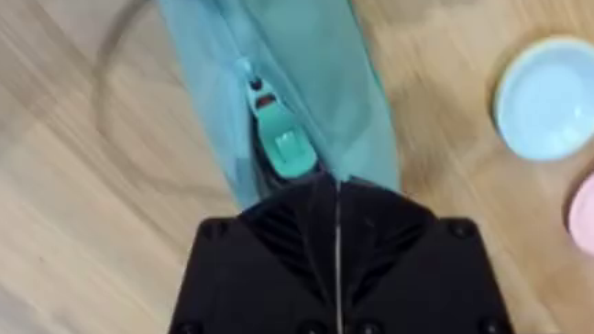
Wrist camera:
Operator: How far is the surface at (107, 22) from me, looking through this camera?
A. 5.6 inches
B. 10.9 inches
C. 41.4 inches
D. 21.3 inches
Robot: B.
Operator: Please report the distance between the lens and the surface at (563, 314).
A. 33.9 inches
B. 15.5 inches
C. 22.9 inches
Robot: B.
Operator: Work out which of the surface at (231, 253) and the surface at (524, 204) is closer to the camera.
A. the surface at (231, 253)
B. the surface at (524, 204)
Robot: A.
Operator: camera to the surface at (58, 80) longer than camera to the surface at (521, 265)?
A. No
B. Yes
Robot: A.
